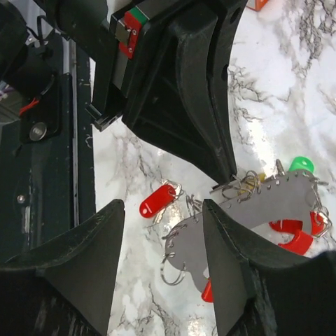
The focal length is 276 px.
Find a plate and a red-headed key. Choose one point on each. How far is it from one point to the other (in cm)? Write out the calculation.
Plate: at (263, 211), depth ≈ 22.9 cm
Red-headed key: at (158, 200), depth ≈ 31.4 cm
Gap across the image ≈ 9.2 cm
Depth gap = 31.4 - 22.9 = 8.5 cm
Total distance = √(gap across the image² + depth gap²) = √(9.2² + 8.5²) = 12.5 cm
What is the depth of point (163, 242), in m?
0.302
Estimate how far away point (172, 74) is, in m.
0.139
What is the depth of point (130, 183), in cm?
33.8
